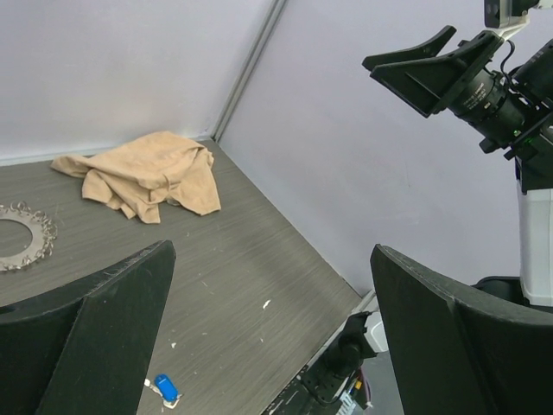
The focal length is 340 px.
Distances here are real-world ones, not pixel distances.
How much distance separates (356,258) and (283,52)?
632mm

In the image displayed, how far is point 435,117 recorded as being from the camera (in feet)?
2.559

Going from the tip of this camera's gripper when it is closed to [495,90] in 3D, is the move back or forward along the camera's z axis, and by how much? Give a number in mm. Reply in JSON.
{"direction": "forward", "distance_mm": 248}

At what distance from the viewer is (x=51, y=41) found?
2.047 feet

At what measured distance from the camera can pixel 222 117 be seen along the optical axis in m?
1.149

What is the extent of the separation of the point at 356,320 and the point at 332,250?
35.7cm

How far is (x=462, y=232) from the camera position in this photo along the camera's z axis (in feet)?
2.662

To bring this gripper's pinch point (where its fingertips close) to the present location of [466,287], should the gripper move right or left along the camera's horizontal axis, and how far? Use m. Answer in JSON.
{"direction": "right", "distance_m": 0.055}

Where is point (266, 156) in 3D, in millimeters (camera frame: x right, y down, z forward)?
(-33, -171, 1097)

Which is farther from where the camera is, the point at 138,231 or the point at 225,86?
the point at 225,86

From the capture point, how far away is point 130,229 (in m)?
0.742

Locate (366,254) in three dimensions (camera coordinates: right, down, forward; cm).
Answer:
(26.0, 13.1, 97.6)

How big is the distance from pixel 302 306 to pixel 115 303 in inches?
30.49

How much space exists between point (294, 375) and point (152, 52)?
0.786 metres

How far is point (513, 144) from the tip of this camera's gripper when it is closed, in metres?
0.418

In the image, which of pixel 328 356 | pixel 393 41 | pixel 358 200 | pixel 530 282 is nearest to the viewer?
pixel 530 282

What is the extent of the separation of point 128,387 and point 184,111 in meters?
0.992

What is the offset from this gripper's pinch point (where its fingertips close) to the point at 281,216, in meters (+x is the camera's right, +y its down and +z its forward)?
(0.016, 0.006, 0.891)

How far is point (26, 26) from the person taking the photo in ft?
1.907

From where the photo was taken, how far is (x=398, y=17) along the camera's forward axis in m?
0.770

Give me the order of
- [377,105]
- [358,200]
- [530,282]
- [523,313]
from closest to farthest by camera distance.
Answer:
[523,313] → [530,282] → [377,105] → [358,200]

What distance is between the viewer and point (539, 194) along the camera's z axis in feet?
1.396

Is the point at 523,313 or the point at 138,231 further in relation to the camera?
the point at 138,231

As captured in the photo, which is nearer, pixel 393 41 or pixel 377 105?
pixel 393 41

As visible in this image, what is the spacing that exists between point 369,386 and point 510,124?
24.24 inches

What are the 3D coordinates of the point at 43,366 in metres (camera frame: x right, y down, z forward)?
(-0.046, 0.031, 0.065)

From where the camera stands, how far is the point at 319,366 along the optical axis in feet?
2.367
